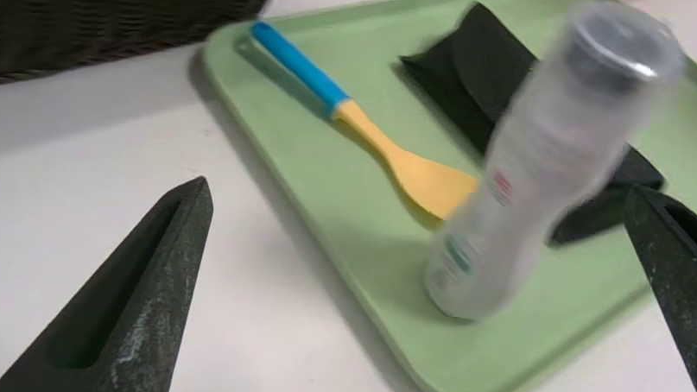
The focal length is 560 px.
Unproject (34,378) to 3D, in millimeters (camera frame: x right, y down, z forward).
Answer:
(-40, 24, 72)

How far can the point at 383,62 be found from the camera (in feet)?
1.235

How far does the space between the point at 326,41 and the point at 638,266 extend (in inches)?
9.49

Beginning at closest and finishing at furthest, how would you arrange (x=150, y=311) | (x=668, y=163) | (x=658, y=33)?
1. (x=150, y=311)
2. (x=658, y=33)
3. (x=668, y=163)

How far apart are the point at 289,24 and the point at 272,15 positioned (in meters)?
0.028

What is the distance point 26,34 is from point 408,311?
0.745 feet

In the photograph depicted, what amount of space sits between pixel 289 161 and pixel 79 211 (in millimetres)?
105

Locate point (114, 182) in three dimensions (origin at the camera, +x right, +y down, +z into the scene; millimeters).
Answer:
(-114, -6, 276)

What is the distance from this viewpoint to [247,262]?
0.264 m

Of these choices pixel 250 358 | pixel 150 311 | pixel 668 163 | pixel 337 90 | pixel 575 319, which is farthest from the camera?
pixel 668 163

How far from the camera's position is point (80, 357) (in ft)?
0.254

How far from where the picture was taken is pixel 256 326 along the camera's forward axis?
24.4 centimetres

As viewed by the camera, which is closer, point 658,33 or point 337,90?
point 658,33

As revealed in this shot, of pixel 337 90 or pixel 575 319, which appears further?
pixel 337 90

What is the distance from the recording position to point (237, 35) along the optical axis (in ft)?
1.150

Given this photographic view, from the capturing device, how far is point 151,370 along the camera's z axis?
0.289 feet

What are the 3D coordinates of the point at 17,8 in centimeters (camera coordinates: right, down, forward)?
(-15.0, -8.5, 26.1)

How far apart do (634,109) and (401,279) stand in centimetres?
14.0

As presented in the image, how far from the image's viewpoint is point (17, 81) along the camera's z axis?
30.3 cm

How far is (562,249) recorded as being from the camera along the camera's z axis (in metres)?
0.306

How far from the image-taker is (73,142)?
0.286 m

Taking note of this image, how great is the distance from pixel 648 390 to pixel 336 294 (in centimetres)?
16.1

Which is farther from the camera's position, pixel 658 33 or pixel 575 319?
pixel 575 319
